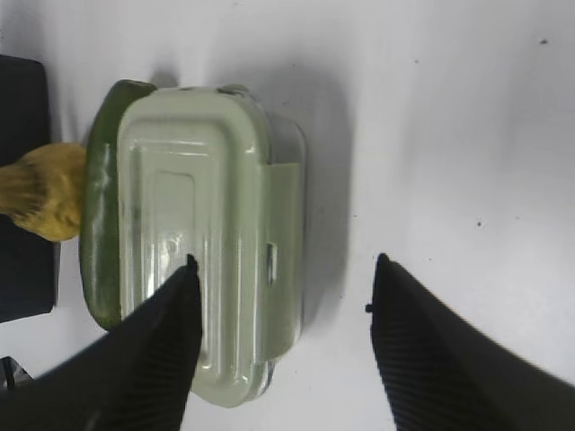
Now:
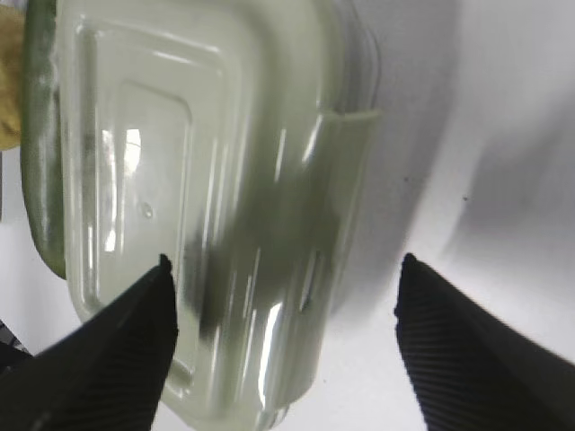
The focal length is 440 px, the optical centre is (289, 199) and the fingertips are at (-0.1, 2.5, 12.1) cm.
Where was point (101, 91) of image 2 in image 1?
[144, 180]
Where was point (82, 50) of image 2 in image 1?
[133, 159]
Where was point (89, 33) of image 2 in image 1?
[137, 149]
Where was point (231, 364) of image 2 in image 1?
[230, 331]
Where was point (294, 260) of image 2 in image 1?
[256, 250]
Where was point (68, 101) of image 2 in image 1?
[124, 190]
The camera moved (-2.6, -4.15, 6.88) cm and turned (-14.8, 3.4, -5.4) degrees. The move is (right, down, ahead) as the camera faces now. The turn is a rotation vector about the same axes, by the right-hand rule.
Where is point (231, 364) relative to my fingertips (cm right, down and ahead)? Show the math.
Match in image 1: (230, 331)
Lens distortion: small
Corrected for the turn = (230, 331) rotated by (14.8, -3.4, 5.4) degrees = (199, 207)
Shift in y = 207 - 364 = -157 px
Pixels from centre = 207 - 199 = 8 px
Depth = (focal length * move down - pixels from centre * move ahead) / shift = (440 * (-4.15) - 8 * 6.88) / (-157) = (-1826 - 55.04) / (-157) = -1881.04 / (-157) = 12.0 cm
Right of the camera = (x - centre x) * depth / focal length = (231 - 289) * 12.0 / 440 = -1.6 cm
Down from the camera = (y - centre y) * depth / focal length = (364 - 199) * 12.0 / 440 = 4.5 cm
From the fingertips = (right, down, depth) - fingertips = (-1.6, 4.5, 12.0) - (-0.1, 2.5, 12.1) = (-1.5, 2.0, -0.1) cm
Between the fingers? maybe
